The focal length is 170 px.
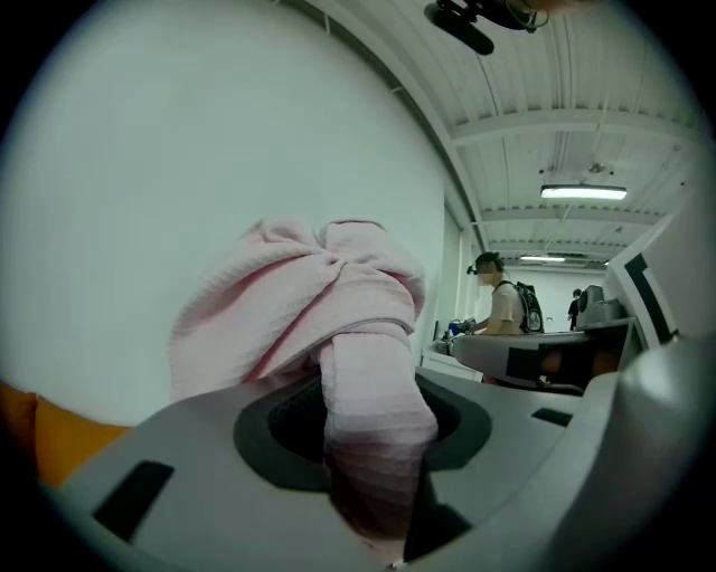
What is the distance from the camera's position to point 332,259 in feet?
0.332

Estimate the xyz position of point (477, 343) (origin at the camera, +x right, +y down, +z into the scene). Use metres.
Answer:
(0.091, 0.046, 0.110)

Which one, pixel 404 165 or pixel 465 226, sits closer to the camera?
pixel 404 165

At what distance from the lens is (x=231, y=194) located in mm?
348

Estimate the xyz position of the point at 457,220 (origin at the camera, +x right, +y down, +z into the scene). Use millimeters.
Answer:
(1529, -973, 2308)

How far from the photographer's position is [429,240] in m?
1.197

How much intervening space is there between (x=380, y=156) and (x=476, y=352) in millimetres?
941

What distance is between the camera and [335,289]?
0.094 meters

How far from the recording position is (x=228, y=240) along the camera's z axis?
0.364 meters

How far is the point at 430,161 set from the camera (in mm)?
1183

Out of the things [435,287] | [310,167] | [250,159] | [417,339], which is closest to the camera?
[250,159]

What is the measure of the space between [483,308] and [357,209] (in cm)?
420.8

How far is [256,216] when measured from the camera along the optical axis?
0.406 meters

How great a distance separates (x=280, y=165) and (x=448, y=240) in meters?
2.158

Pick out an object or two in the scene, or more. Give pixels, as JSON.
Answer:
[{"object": "cloth", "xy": [301, 313]}]

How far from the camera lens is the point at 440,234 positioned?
137.5cm

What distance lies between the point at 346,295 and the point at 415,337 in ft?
3.913

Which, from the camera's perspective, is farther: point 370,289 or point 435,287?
point 435,287
